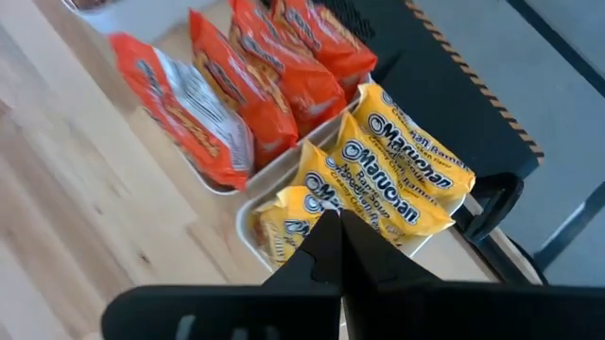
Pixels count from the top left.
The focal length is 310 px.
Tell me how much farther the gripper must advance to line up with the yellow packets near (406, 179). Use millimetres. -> about 171 millimetres
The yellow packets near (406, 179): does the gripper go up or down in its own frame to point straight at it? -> down
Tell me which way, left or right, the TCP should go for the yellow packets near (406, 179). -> right
